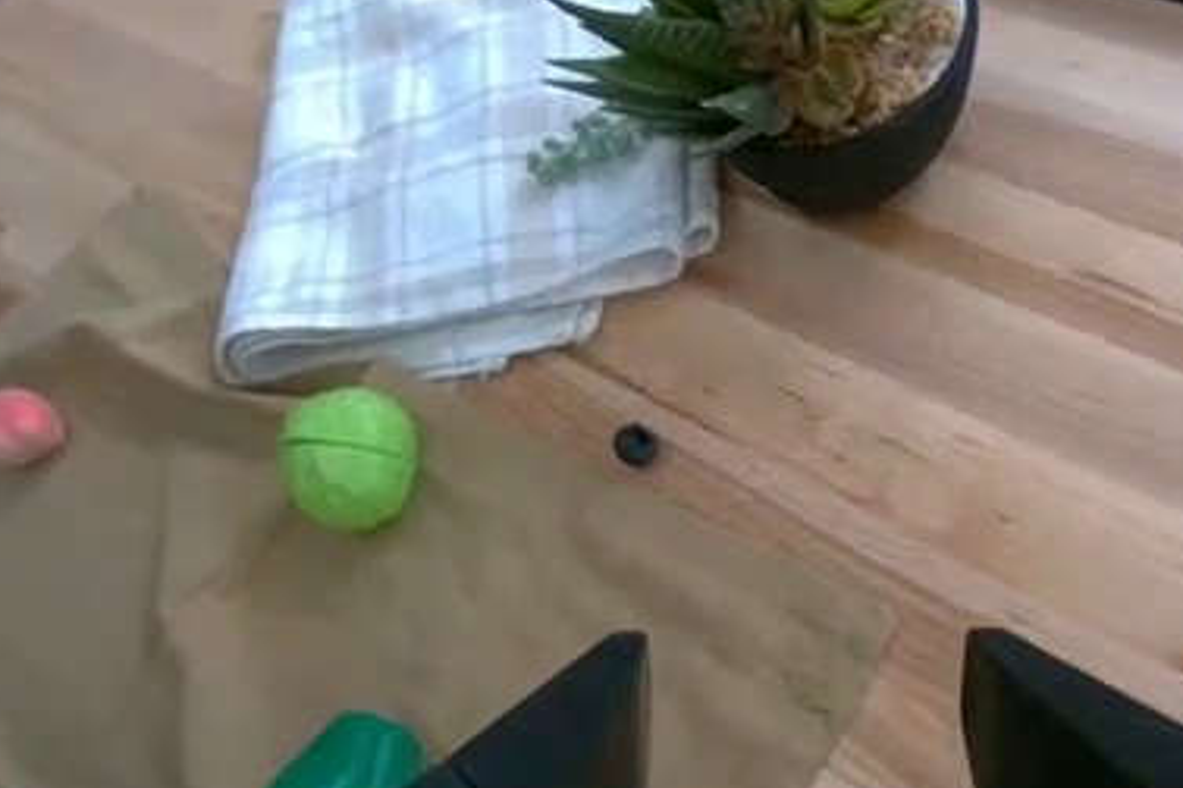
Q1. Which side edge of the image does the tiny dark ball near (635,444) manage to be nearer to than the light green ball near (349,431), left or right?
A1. right

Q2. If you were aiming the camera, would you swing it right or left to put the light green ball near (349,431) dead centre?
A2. left

